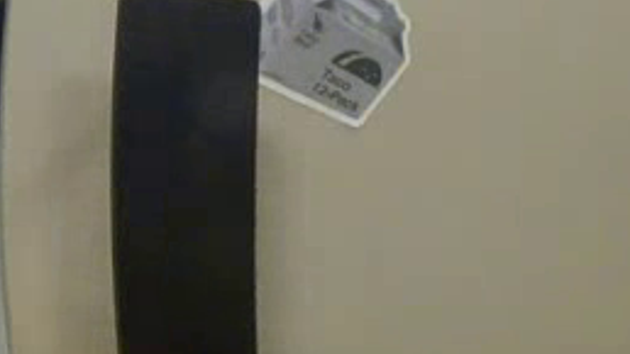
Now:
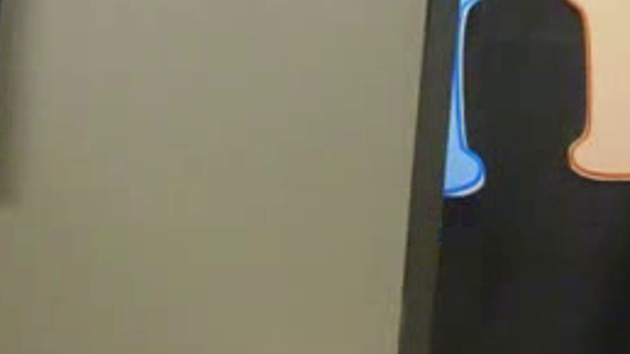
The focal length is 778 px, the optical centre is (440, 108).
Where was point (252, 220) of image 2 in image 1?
out of view
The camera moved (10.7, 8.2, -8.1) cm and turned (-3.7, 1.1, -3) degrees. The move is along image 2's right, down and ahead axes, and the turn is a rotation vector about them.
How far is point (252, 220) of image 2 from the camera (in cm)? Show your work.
In image 1: out of view, so can't triangulate
Estimated depth ≈ 37.3 cm
